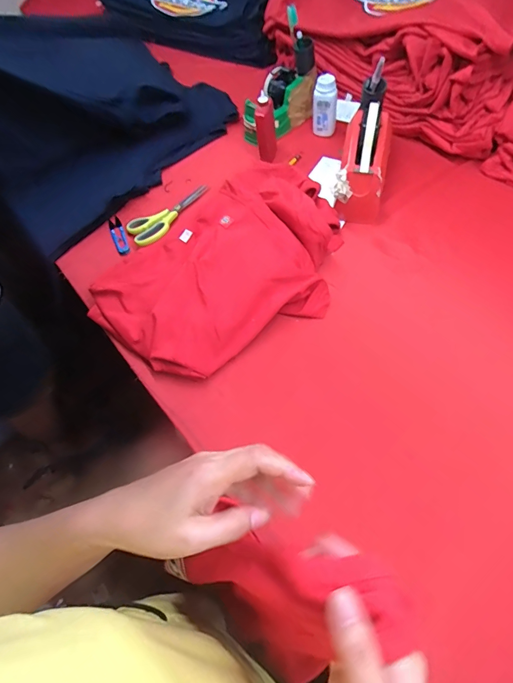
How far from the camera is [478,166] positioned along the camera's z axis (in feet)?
2.239

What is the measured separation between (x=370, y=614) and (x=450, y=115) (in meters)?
0.754

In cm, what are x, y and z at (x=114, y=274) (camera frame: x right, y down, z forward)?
(-23.4, -11.0, 62.2)

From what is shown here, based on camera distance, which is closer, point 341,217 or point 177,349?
point 177,349

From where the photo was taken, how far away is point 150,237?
0.654m

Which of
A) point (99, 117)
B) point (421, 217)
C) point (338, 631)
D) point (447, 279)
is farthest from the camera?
point (99, 117)

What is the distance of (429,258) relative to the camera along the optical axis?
23.75 inches

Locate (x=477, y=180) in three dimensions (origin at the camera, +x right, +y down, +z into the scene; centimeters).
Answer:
(39.0, -28.5, 66.9)

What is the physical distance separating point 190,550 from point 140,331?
1.175ft

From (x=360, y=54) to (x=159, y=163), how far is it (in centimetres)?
45.6

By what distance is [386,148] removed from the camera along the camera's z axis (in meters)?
0.650

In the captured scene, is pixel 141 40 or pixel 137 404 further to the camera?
pixel 137 404

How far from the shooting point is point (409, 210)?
25.50 inches

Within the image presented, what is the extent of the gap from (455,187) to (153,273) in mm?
544

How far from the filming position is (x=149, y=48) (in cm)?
94.5

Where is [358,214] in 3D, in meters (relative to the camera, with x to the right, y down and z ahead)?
(0.170, -0.210, 0.628)

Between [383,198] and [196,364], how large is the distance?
43.5cm

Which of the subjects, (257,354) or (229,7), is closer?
(257,354)

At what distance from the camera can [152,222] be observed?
26.92 inches

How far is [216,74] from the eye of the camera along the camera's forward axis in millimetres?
979

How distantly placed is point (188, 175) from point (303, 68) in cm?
32.3

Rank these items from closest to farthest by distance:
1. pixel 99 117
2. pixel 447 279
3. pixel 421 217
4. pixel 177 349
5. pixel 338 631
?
pixel 338 631 → pixel 177 349 → pixel 447 279 → pixel 421 217 → pixel 99 117

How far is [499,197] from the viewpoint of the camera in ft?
2.122
